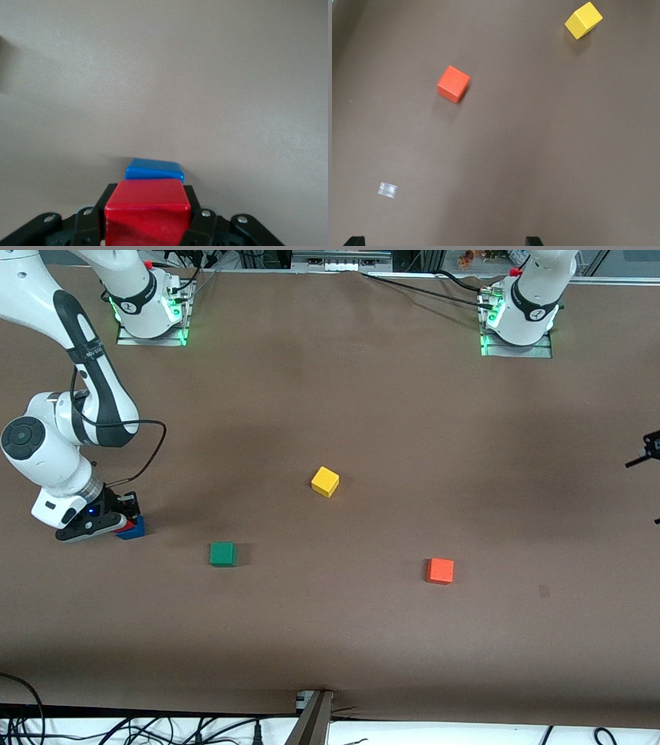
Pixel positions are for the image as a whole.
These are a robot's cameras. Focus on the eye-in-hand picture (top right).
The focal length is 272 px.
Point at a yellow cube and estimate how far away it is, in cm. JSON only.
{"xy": [584, 20], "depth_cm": 58.9}
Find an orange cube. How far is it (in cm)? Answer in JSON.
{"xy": [452, 84], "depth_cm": 53.3}
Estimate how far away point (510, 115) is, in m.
0.590
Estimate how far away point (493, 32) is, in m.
0.613
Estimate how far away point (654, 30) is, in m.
0.660
